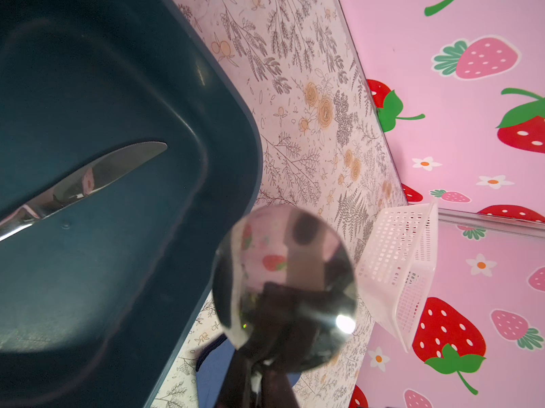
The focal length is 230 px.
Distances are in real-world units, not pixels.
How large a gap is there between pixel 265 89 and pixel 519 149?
1.746ft

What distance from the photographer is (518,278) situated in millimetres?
652

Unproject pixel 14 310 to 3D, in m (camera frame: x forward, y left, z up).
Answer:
(0.128, 0.161, -0.062)

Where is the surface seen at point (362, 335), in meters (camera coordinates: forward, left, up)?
(0.671, -0.261, -0.361)

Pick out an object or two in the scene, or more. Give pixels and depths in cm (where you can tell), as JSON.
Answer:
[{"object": "knife", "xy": [91, 184], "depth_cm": 14.9}, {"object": "shiny spoon", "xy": [286, 275]}]

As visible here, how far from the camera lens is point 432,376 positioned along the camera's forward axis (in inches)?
26.00

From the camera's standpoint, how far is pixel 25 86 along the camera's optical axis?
4.74 inches

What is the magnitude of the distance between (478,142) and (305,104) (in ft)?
1.377

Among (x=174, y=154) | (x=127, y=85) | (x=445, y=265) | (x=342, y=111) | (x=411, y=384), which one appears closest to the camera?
(x=127, y=85)

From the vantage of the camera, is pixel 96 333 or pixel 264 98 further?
pixel 264 98

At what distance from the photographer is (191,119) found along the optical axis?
188 millimetres

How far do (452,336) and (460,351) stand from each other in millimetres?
37

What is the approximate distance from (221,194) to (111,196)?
0.081m

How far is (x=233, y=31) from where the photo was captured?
21.7cm

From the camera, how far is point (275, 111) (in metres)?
0.272

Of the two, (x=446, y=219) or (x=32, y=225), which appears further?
(x=446, y=219)

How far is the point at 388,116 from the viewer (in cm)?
52.2

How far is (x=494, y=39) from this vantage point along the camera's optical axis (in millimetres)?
339
